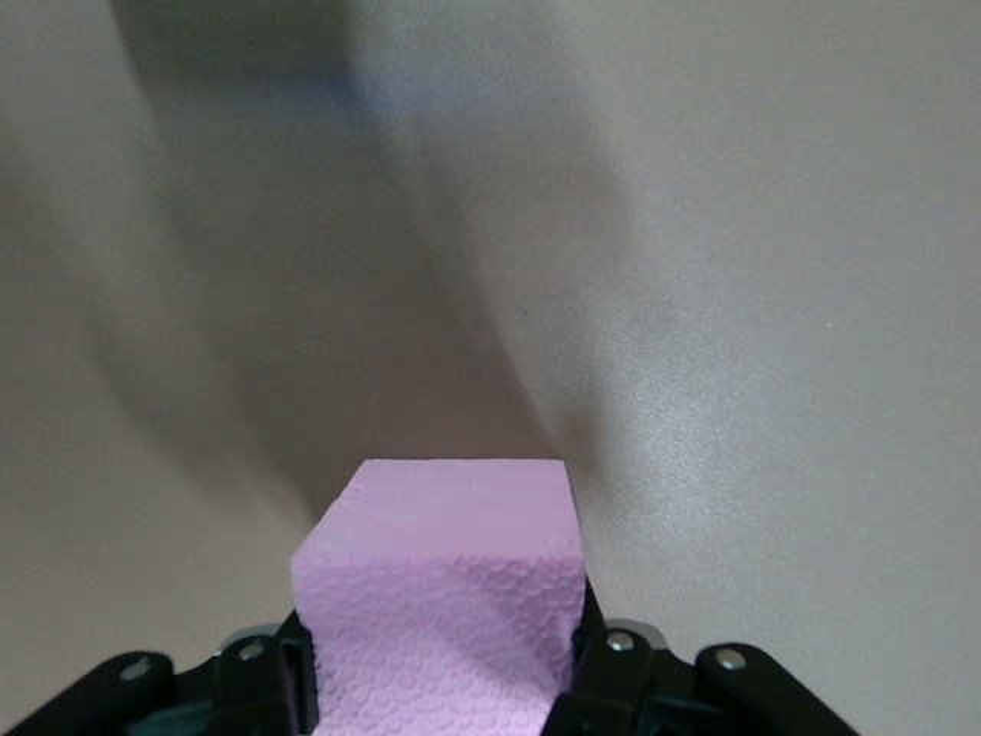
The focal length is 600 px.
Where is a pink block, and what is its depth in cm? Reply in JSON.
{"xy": [440, 574], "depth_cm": 11.7}
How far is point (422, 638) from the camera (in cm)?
11.8
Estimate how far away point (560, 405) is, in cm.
17.3
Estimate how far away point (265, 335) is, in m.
0.17
